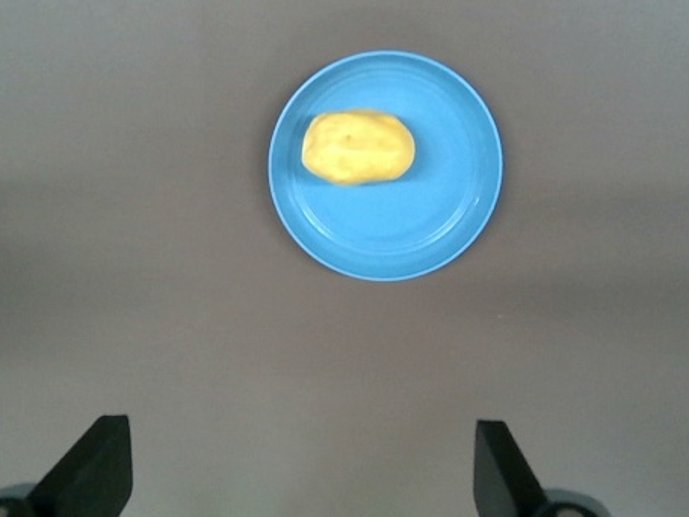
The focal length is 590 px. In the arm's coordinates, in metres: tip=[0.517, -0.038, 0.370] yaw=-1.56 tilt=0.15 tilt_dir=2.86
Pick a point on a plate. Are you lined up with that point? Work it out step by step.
Plate: pixel (392, 230)
Spot straight below the gripper: (347, 179)
Error right in the picture ~ 0.040 m
Error up in the picture ~ -0.047 m
Picture right, in the arm's axes = (cos(yaw), sin(yaw)) = (cos(-1.56), sin(-1.56)) = (0.011, -1.000)
Picture up, in the arm's axes = (-sin(yaw), cos(yaw)) = (1.000, 0.011)
Move = error right * picture right + error up * picture up = 0.040 * (0.011, -1.000) + (-0.047) * (1.000, 0.011) = (-0.047, -0.041) m
Target = tip + move = (0.517, -0.038) + (-0.047, -0.041) = (0.470, -0.079) m
Length of the move = sqrt((-0.047)**2 + (-0.041)**2) = 0.062 m
Lined up (within 0.02 m)? 0.062 >= 0.02, so no
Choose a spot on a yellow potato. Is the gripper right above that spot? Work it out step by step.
Yellow potato: pixel (351, 147)
Spot straight below the gripper: (347, 179)
Error right in the picture ~ 0.005 m
Error up in the picture ~ 0.036 m
Picture right, in the arm's axes = (cos(yaw), sin(yaw)) = (cos(-1.56), sin(-1.56)) = (0.011, -1.000)
Picture up, in the arm's axes = (-sin(yaw), cos(yaw)) = (1.000, 0.011)
Move = error right * picture right + error up * picture up = 0.005 * (0.011, -1.000) + 0.036 * (1.000, 0.011) = (0.036, -0.005) m
Target = tip + move = (0.517, -0.038) + (0.036, -0.005) = (0.553, -0.043) m
Length of the move = sqrt(0.036**2 + (-0.005)**2) = 0.036 m
Lined up (within 0.02 m)? 0.036 >= 0.02, so no
